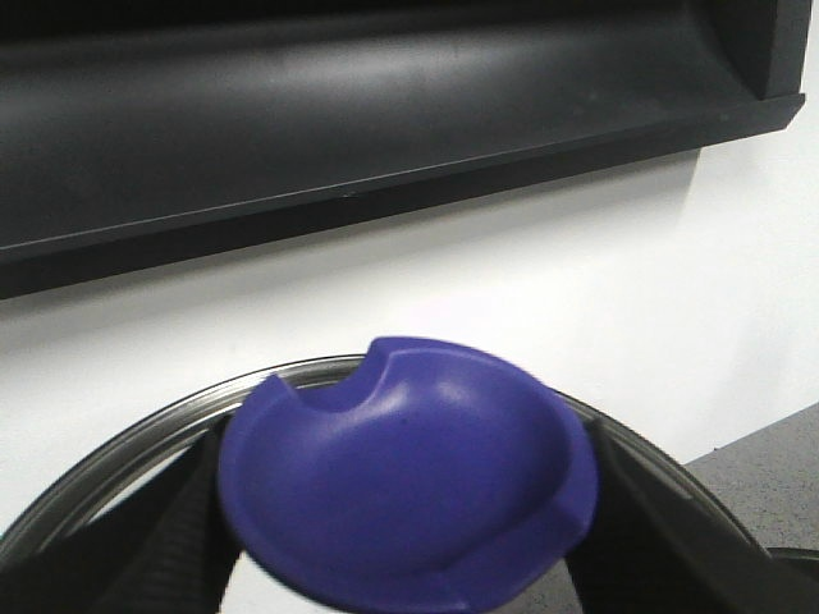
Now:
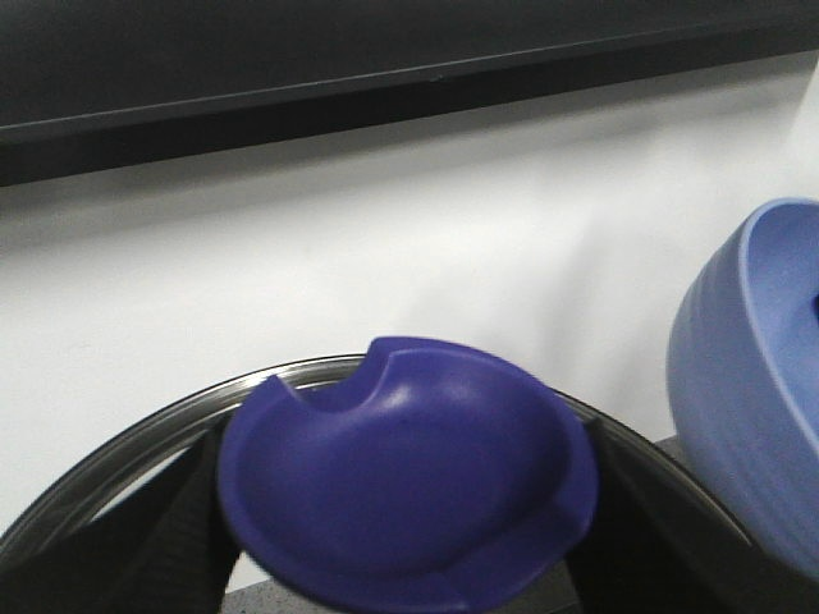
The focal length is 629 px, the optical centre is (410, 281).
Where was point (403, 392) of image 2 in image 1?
moved
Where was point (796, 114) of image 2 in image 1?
[684, 197]
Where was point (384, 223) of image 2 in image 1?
[308, 319]
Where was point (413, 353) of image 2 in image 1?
moved
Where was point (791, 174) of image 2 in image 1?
[685, 250]
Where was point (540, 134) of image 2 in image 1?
[453, 229]
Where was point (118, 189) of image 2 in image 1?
[34, 307]
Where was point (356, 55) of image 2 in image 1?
[269, 177]
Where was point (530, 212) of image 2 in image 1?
[449, 300]
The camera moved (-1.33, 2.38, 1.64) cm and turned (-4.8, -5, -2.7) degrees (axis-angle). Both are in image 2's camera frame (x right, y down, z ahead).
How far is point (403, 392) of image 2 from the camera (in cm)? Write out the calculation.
Match in image 1: it moved, so can't triangulate
Estimated depth ≈ 12.2 cm
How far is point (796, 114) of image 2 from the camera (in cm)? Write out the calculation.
Match in image 1: (684, 197)
Lens distortion: small
With the camera's turn undone = (684, 197) rotated by (4.8, 5, 2.7) degrees = (762, 153)
Parallax in y = 153 - 114 = 39 px
Pixels from centre = 153 - 281 = -128 px
Depth = (focal length × move down - pixels from centre × move ahead) / parallax = (629 × 2.38 - (-128) × 1.64) / 39 = (1497.02 - (-209.92)) / 39 = 1706.94 / 39 = 43.8 cm
